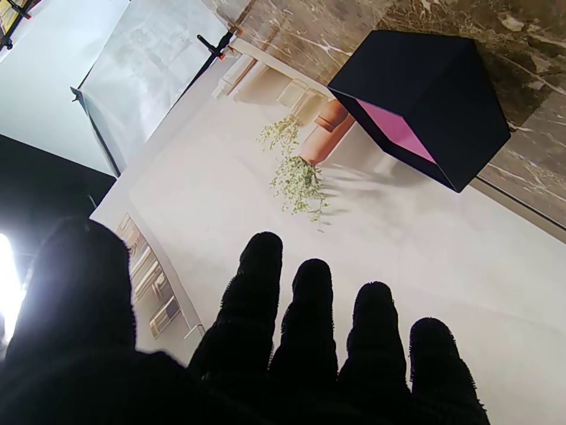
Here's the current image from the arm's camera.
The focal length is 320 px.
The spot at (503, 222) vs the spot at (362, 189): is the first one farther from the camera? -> no
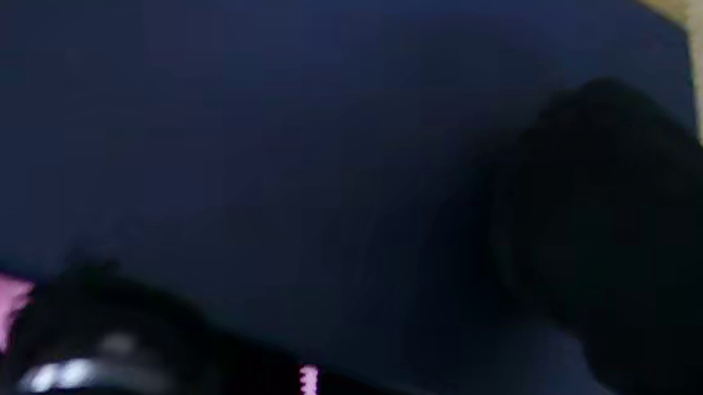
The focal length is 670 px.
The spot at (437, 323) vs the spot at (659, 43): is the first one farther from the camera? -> no
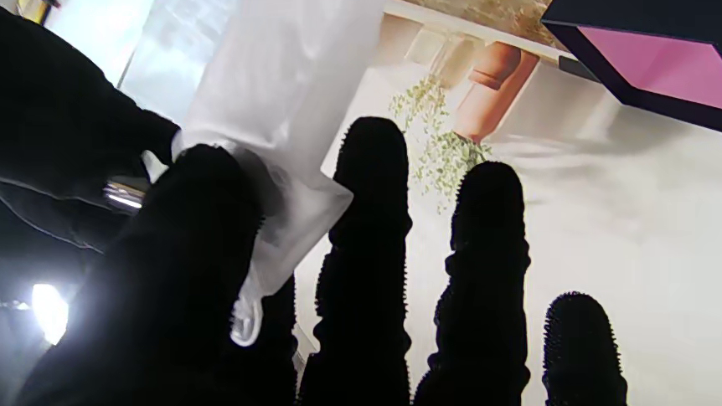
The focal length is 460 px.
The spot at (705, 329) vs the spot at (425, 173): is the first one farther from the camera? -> no
